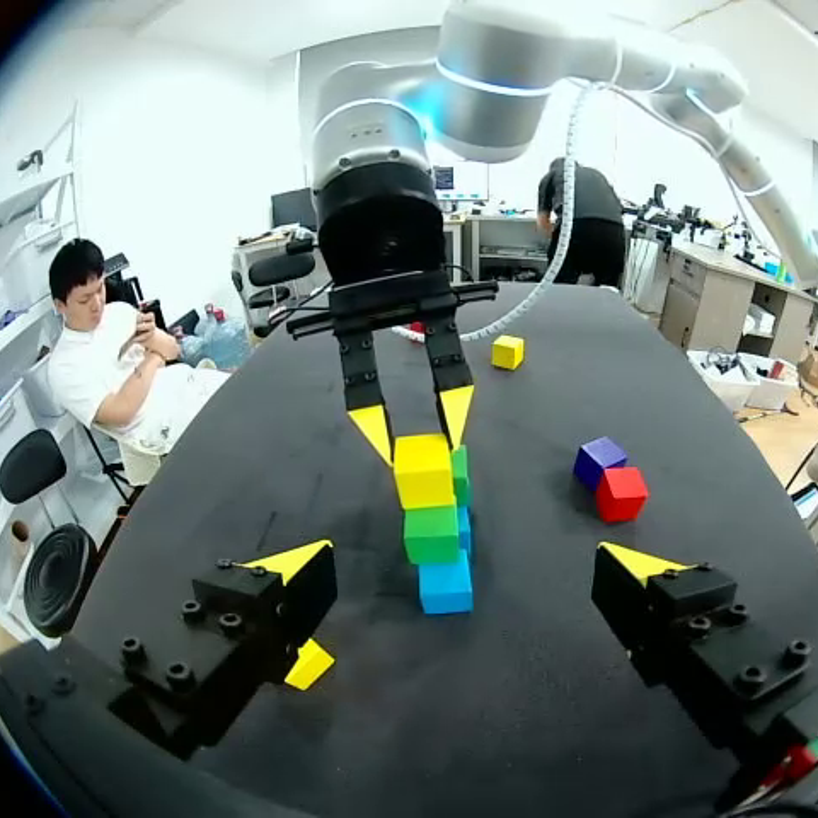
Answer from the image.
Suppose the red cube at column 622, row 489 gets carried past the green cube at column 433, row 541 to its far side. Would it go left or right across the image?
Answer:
left
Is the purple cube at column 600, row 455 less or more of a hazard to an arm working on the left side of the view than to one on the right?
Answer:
less
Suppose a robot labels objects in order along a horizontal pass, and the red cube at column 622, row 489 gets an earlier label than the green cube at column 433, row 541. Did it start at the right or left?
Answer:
right
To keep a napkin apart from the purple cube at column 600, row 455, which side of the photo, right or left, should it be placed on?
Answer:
left
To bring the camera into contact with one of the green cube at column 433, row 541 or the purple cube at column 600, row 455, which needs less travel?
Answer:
the green cube
